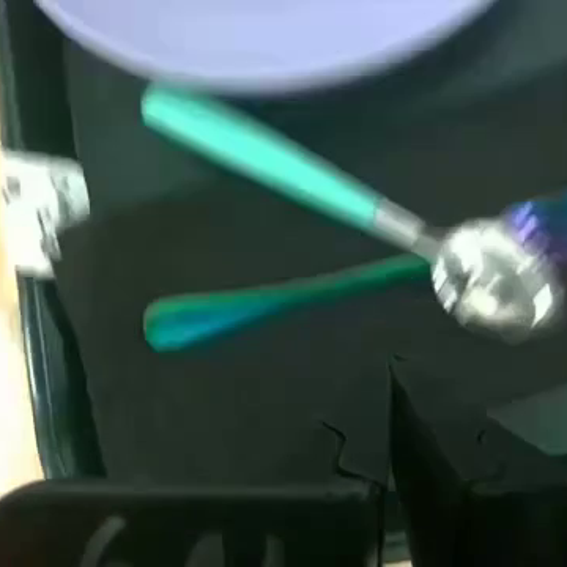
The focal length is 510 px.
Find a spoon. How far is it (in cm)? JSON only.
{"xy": [498, 290], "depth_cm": 19.7}
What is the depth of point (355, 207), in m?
0.21
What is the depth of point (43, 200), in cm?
21.3
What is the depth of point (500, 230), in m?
0.20
